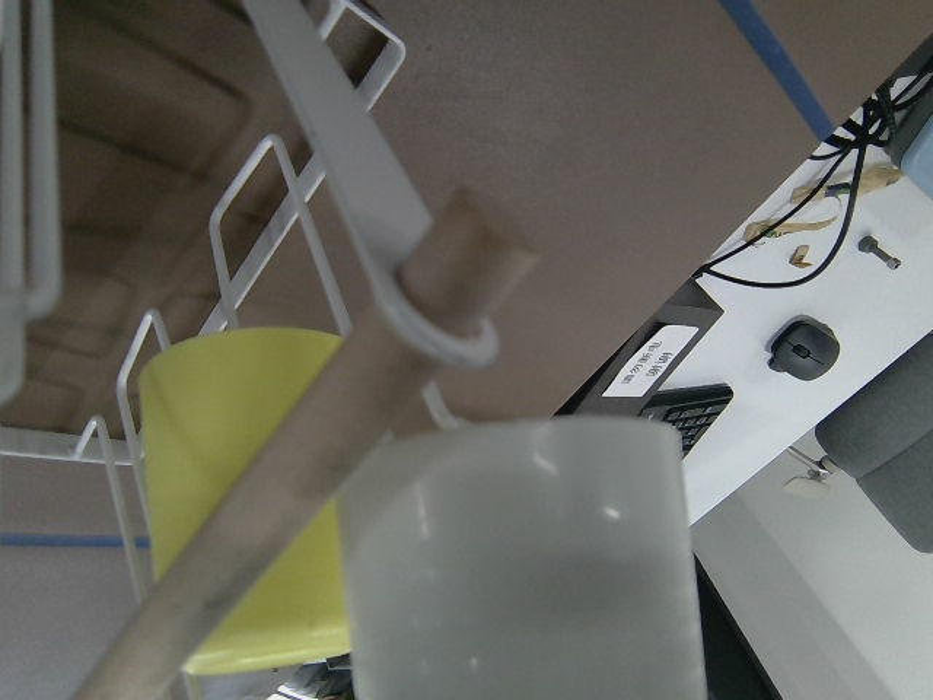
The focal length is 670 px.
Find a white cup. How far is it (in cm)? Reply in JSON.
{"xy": [519, 560], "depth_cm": 10.1}
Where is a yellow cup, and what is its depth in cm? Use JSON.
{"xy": [219, 393], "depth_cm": 17.9}
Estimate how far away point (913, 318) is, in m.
0.854
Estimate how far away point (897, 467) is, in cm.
176.5
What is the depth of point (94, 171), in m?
0.227
